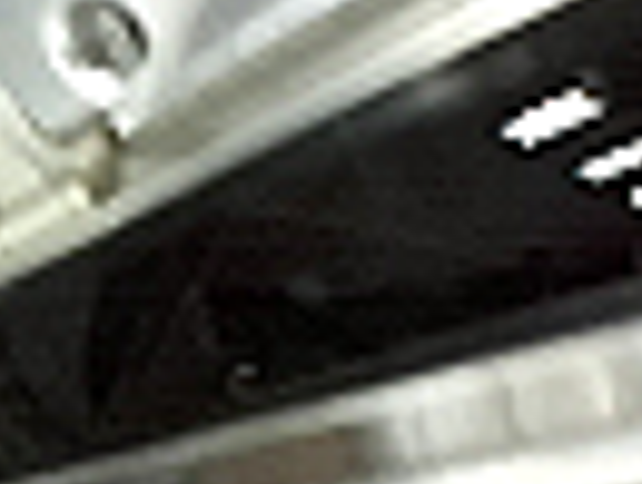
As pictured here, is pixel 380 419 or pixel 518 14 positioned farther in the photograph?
pixel 380 419

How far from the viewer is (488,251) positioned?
16.0 centimetres

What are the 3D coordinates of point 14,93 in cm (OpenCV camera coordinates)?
(-5.9, -2.9, 16.7)

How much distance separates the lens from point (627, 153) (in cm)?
14.7

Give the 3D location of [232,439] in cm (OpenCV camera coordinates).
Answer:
(-1.9, 4.2, 18.9)

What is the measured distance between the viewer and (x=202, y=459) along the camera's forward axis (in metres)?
0.19

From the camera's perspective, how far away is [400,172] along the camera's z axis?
15.6 centimetres

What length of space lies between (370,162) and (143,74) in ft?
0.14

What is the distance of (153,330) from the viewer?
0.18 m

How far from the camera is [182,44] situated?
0.16 metres

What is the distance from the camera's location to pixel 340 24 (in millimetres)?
150

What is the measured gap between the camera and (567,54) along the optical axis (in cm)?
14.2

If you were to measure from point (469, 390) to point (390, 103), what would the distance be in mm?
54

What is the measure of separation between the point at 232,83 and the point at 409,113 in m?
0.03

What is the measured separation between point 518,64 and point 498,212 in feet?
0.08

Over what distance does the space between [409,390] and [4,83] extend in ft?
0.32

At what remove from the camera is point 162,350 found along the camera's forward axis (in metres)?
0.18

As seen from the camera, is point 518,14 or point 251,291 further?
point 251,291

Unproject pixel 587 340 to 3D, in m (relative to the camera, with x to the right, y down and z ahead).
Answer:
(0.043, 0.017, 0.157)

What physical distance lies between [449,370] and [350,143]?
1.81 inches
